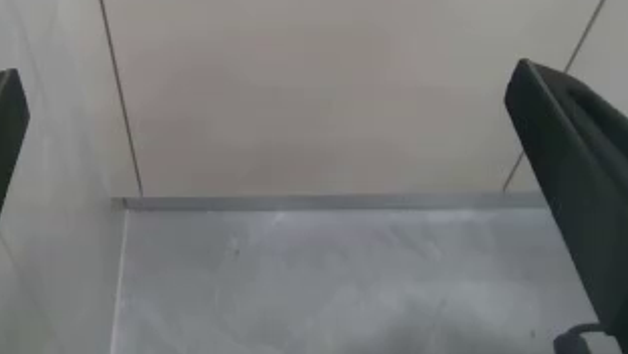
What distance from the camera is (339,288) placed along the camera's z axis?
771 millimetres

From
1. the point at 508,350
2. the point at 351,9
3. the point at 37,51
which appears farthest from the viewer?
the point at 508,350

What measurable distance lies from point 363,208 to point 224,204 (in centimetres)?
17.1

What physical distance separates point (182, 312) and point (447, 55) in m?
0.401

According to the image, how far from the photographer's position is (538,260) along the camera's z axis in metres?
0.818

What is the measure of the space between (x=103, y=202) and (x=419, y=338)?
0.370 meters

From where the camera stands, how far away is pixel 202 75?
1.786 ft

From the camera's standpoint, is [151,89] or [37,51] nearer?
[37,51]

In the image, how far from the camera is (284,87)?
0.571m

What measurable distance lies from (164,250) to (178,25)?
35.3 cm

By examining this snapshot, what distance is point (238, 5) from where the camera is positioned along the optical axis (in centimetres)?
48.3

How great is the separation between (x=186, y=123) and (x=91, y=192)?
107 mm

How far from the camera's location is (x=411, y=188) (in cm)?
73.2

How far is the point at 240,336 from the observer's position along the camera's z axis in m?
0.727

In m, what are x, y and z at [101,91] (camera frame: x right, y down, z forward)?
(-0.183, -0.073, 0.542)

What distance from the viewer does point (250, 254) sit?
2.564 feet

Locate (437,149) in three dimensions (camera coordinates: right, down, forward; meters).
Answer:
(0.120, -0.029, 0.678)

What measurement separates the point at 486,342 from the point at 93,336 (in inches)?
16.37

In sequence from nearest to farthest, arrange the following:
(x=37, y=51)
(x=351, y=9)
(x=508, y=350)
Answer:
(x=37, y=51) < (x=351, y=9) < (x=508, y=350)

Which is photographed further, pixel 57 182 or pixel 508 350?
pixel 508 350

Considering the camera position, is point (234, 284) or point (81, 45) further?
point (234, 284)

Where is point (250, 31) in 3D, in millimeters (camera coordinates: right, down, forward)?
(-51, -115, 509)

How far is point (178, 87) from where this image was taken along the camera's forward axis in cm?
55.3
